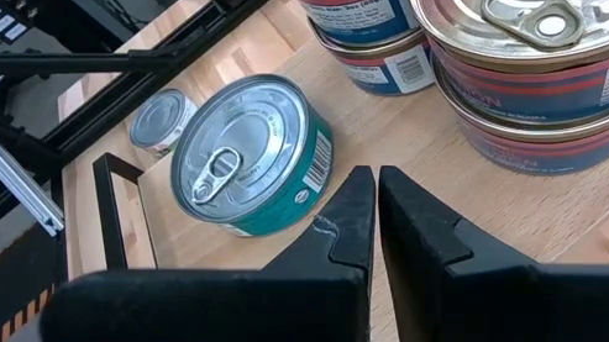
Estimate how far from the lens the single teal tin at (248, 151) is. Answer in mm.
Around 206 mm.
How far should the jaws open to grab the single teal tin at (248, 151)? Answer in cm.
roughly 8.3 cm
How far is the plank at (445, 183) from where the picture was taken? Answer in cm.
Close to 18.9 cm.
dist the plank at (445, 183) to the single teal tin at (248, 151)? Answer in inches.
Best guess: 3.9 in.
